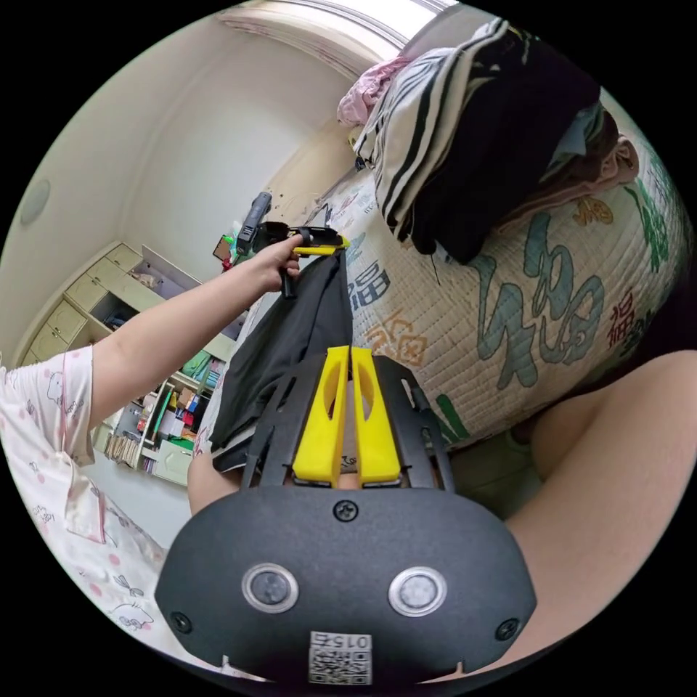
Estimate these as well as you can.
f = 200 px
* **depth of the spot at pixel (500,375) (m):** 0.3
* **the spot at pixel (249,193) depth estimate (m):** 2.7
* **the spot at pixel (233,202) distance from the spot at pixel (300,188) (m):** 1.3
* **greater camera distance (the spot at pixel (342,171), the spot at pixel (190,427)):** spot at pixel (190,427)
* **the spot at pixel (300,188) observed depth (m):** 2.8
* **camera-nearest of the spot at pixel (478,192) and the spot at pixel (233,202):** spot at pixel (478,192)
